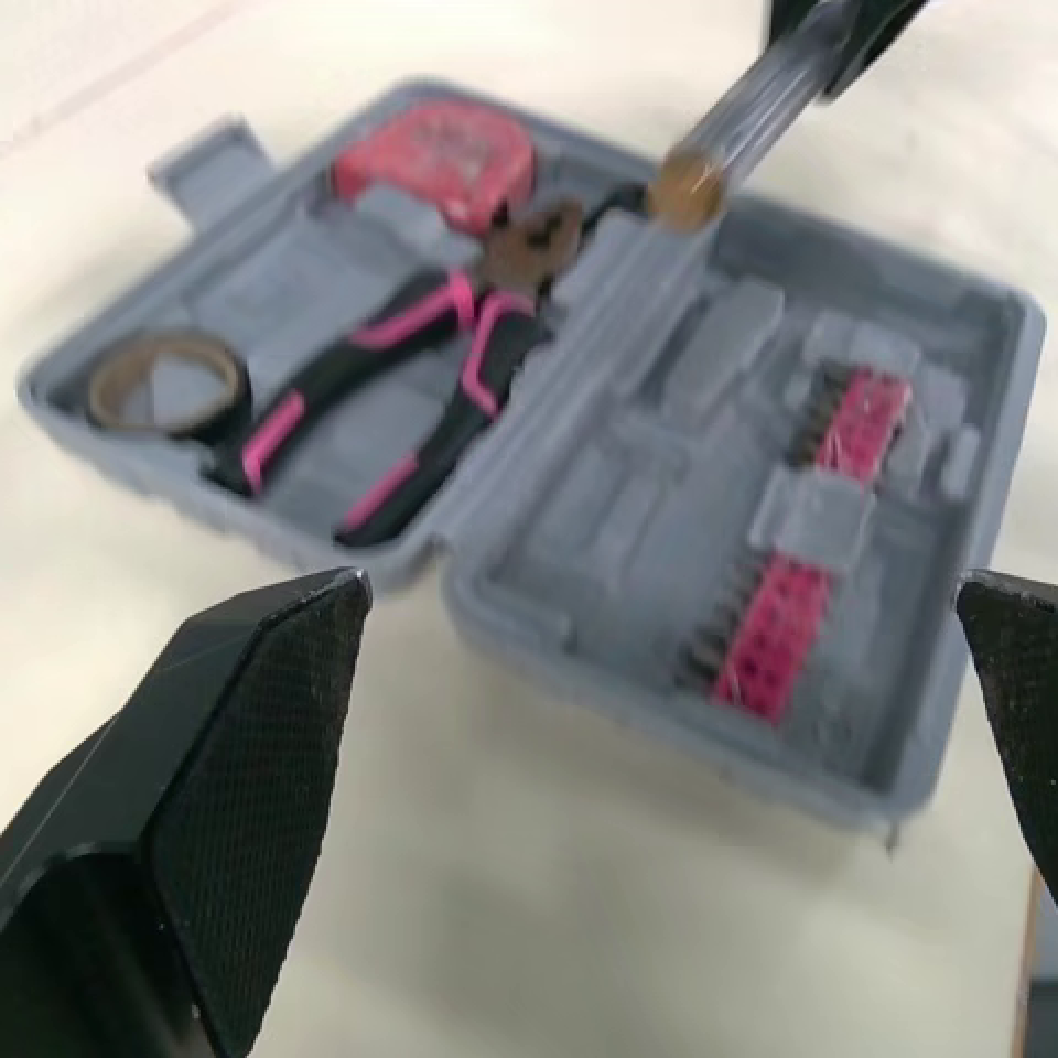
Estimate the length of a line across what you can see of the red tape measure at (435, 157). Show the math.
True size ≈ 6.1 cm
Edges: (363, 139), (531, 183)
Apparent size = sqrt((531 - 363)^2 + (183 - 139)^2) = 174 px
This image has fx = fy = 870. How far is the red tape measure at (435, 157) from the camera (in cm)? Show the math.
Distance from the camera = focal length * true size / apparent size = 870 * 6.1 / 174 = 30.5 cm
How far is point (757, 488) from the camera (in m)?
0.244
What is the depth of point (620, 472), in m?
0.241
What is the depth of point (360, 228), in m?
0.288
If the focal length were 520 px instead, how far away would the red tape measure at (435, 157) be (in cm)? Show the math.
Distance from the camera = focal length * true size / apparent size = 520 * 6.1 / 174 = 18.2 cm
